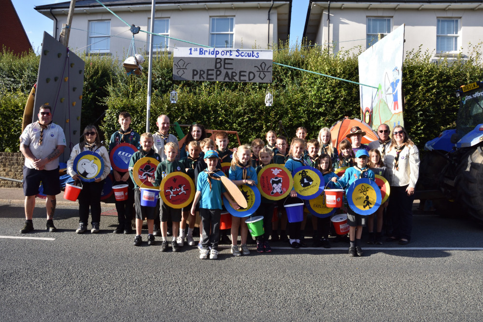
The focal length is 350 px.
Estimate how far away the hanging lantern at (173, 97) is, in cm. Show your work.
Endpoints: (173, 90), (173, 103)
Real span ≈ 35.0 cm
Span in pixels = 103 - 90 = 13 px
Distance = focal length · real span / span in pixels = 350 · 35.0 / 13 = 942.3 cm
